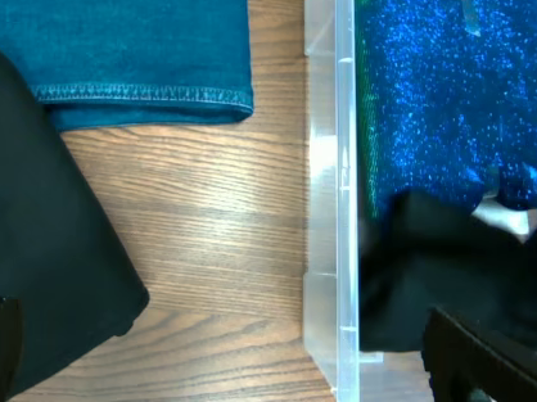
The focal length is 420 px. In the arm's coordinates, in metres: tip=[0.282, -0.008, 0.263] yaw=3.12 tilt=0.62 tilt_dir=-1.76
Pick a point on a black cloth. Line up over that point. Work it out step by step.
Black cloth: at (1, 230)
Where the gripper would land: (184, 259)
Gap right in the picture ≈ -0.133 m
Gap up in the picture ≈ 0.023 m
Picture right, in the arm's axes = (cos(yaw), sin(yaw)) = (cos(3.12), sin(3.12)) = (-1.000, 0.022)
Picture up, in the arm's axes = (-sin(yaw), cos(yaw)) = (-0.022, -1.000)
Move = gap right * picture right + gap up * picture up = -0.133 * (-1.000, 0.022) + 0.023 * (-0.022, -1.000) = (0.132, -0.026) m
New position = tip + move = (0.282, -0.008) + (0.132, -0.026) = (0.414, -0.034) m
Distance to move = sqrt(0.132^2 + (-0.026)^2) = 0.135 m
Already lined up (within 0.02 m)? 0.135 >= 0.02, so no
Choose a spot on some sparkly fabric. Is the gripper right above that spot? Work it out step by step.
Sparkly fabric: at (472, 132)
Where the gripper would land: (184, 259)
Gap right in the picture ≈ 0.243 m
Gap up in the picture ≈ 0.108 m
Picture right, in the arm's axes = (cos(yaw), sin(yaw)) = (cos(3.12), sin(3.12)) = (-1.000, 0.022)
Picture up, in the arm's axes = (-sin(yaw), cos(yaw)) = (-0.022, -1.000)
Move = gap right * picture right + gap up * picture up = 0.243 * (-1.000, 0.022) + 0.108 * (-0.022, -1.000) = (-0.245, -0.103) m
New position = tip + move = (0.282, -0.008) + (-0.245, -0.103) = (0.037, -0.111) m
Distance to move = sqrt((-0.245)^2 + (-0.103)^2) = 0.266 m
Lined up (within 0.02 m)? 0.266 >= 0.02, so no
